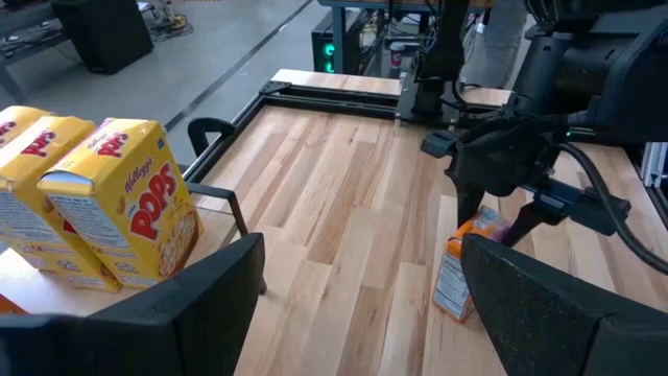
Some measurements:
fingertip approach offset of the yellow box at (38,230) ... 10.6 centimeters
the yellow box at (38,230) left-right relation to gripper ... left
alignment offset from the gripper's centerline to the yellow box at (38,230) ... left: 21.2 centimeters and down: 4.7 centimeters
